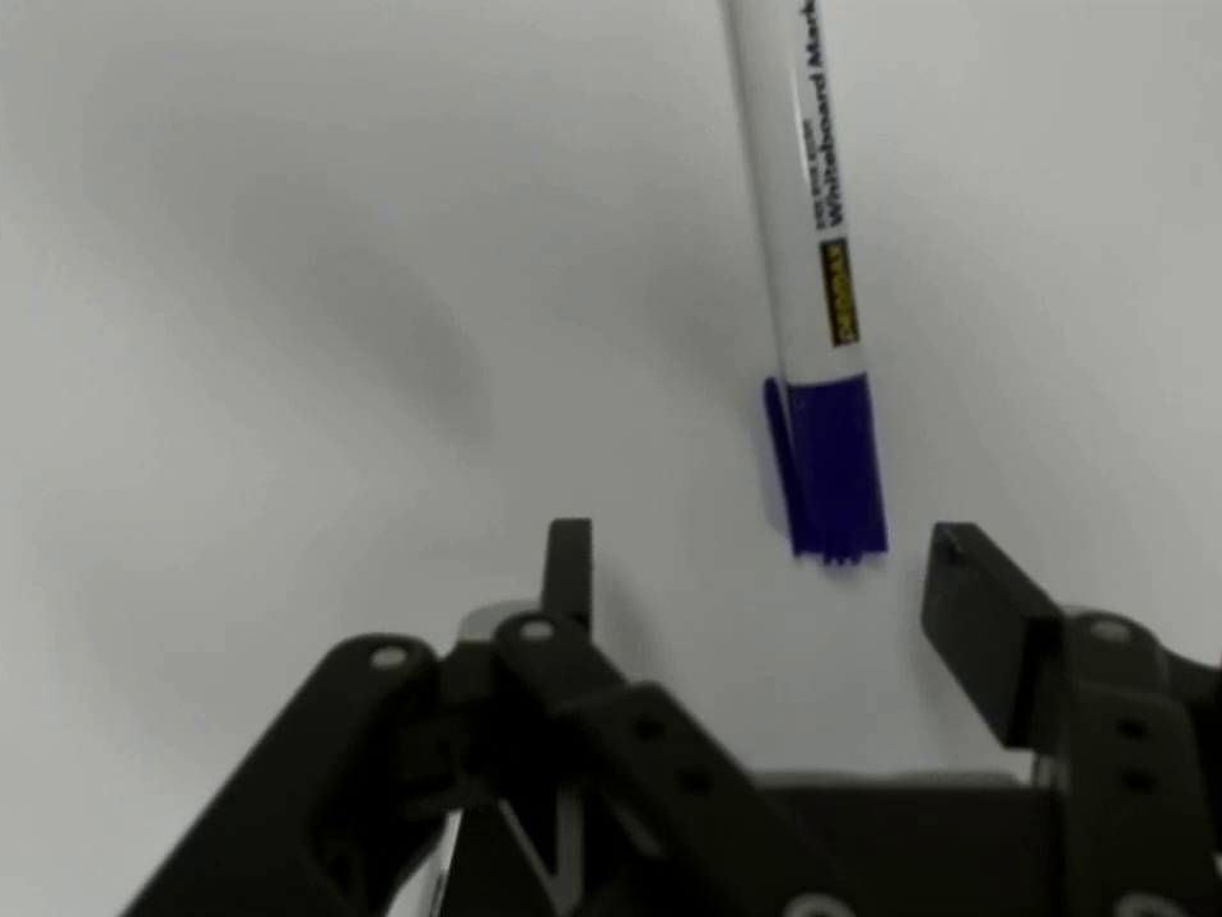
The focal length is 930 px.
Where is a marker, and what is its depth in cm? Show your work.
Position in the image: (806, 203)
Opposite edges: (768, 285), (852, 274)
Size in the image = √((852 − 768)² + (285 − 274)²) = 85 px
Physical size ≈ 1.6 cm
Depth = focal length × physical size / size in the image = 930 × 1.6 / 85 = 17.5 cm
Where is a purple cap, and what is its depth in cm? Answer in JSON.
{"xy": [842, 473], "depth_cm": 18.9}
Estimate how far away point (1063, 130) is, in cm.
17.8
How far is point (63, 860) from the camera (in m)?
0.232
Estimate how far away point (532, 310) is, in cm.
19.4
